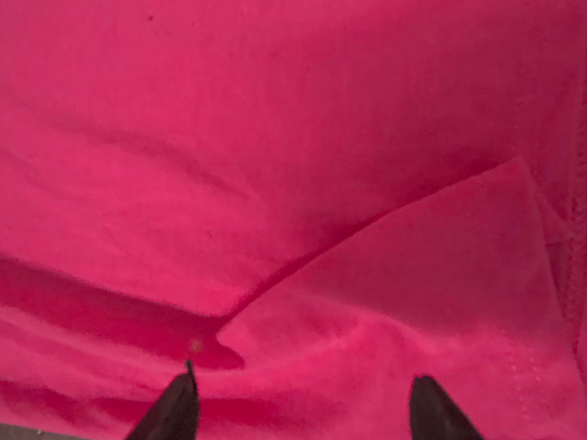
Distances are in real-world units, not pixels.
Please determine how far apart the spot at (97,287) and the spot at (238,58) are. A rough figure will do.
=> 0.11 metres
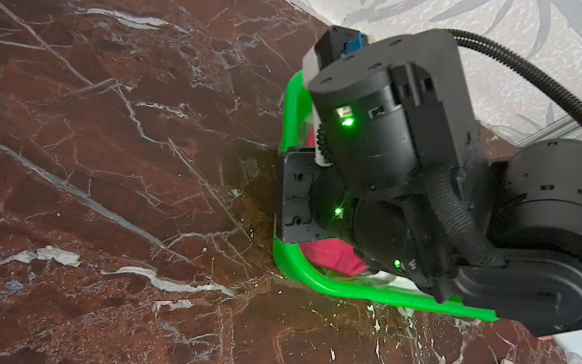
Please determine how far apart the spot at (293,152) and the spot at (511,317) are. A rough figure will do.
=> 0.17 metres
